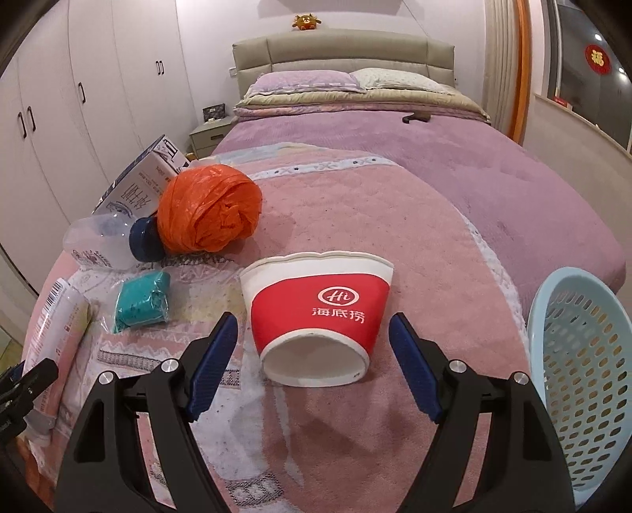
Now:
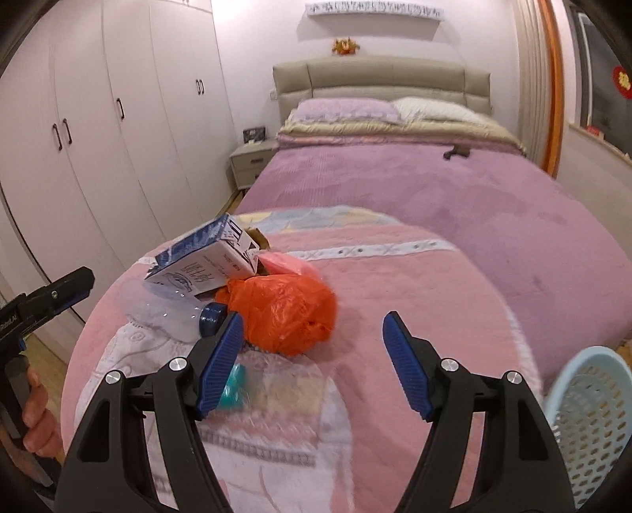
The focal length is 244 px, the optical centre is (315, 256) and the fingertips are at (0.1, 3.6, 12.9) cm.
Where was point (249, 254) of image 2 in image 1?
[182, 169]
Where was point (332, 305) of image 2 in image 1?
[253, 192]
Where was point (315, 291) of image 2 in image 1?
[233, 174]
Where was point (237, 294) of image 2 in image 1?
[163, 198]
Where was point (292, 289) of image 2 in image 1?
[208, 171]
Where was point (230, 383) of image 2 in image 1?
[150, 288]
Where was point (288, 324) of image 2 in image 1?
[202, 203]
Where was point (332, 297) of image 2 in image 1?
[253, 187]
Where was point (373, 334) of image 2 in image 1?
[305, 234]
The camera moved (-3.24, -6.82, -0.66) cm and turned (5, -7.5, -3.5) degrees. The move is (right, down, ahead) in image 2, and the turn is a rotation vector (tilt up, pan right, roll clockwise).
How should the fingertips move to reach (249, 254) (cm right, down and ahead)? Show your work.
In image 1: (182, 169)
Lens distortion: too large to triangulate
Depth by eye: about 21.9 cm
Right of the camera: about -6.1 cm
Down from the camera: about -0.2 cm
From the fingertips = (right, down, depth) - fingertips = (-6.1, -0.2, 21.9) - (0.1, 3.6, 12.9) = (-6.2, -3.8, 9.0) cm
Between the fingers? no
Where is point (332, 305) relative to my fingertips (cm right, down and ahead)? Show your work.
In image 1: (253, 192)
Lens distortion: small
Corrected for the turn = (253, 192) rotated by (-5, 7.5, 3.5) degrees = (290, 213)
Shift in y = 213 - 305 = -92 px
Pixels from centre = 213 - 256 = -43 px
Depth = (focal length * move down - pixels from centre * move ahead) / shift = (244 * (-6.82) - (-43) * (-0.66)) / (-92) = (-1664.08 - 28.38) / (-92) = -1692.46 / (-92) = 18.4 cm
Right of the camera = (x - centre x) * depth / focal length = (332 - 315) * 18.4 / 244 = 1.3 cm
Down from the camera = (y - centre y) * depth / focal length = (305 - 256) * 18.4 / 244 = 3.7 cm
From the fingertips = (right, down, depth) - fingertips = (1.3, 3.7, 18.4) - (0.1, 3.6, 12.9) = (1.2, 0.1, 5.5) cm
Between the fingers? no
